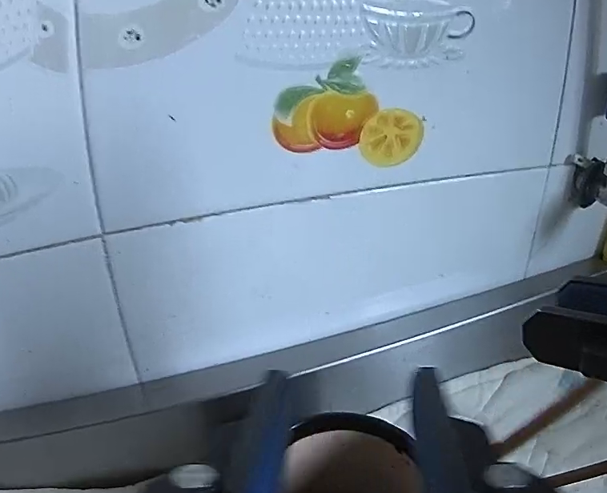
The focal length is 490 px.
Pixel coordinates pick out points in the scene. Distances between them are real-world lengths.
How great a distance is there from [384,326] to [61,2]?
0.297 metres

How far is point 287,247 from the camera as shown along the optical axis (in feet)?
1.001

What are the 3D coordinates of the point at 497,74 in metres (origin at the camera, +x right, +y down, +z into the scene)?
(0.130, -0.118, 0.302)

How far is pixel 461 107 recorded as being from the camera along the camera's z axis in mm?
304

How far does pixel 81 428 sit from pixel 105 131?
179 mm

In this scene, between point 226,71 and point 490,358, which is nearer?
point 226,71

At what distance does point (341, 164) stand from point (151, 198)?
11.2cm

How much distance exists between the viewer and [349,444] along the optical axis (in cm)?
29.2

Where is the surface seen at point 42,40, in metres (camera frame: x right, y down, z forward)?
(-0.126, -0.097, 0.196)

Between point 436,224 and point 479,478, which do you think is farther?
point 436,224

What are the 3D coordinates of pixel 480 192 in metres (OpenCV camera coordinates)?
(0.130, -0.040, 0.346)

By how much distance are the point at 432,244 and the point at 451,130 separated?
86 millimetres

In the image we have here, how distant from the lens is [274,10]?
0.233m

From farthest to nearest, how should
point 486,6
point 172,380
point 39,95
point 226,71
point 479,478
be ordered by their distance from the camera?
point 172,380 → point 486,6 → point 226,71 → point 39,95 → point 479,478

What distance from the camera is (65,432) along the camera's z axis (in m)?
0.268

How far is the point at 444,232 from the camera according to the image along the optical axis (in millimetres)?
349

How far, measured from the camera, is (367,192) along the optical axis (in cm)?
30.8

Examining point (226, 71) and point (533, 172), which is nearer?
point (226, 71)

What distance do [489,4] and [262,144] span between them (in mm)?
172

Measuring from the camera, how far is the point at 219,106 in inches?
9.76

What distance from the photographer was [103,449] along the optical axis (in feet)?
0.933

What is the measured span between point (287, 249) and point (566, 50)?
25.5 cm

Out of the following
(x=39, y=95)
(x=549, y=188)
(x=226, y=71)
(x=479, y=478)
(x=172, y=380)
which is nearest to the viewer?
(x=479, y=478)
